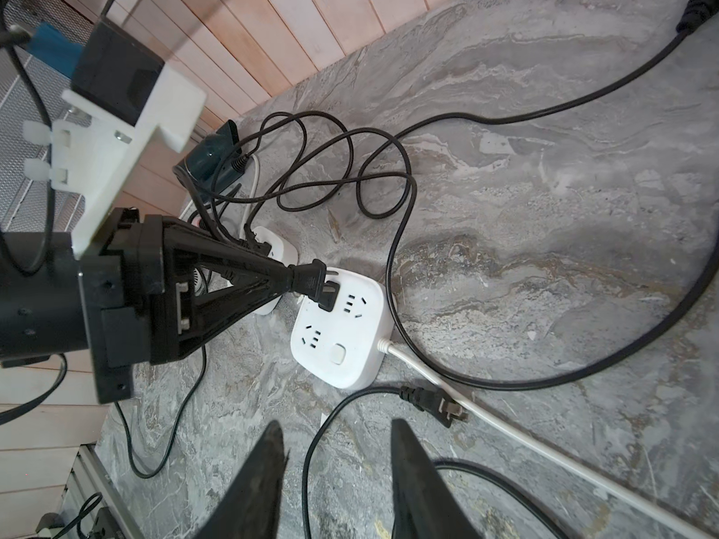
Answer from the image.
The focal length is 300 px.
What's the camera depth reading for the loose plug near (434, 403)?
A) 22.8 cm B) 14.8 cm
A
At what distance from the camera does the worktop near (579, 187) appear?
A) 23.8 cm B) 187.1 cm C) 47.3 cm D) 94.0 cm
A
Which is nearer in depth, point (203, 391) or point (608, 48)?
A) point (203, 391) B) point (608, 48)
B
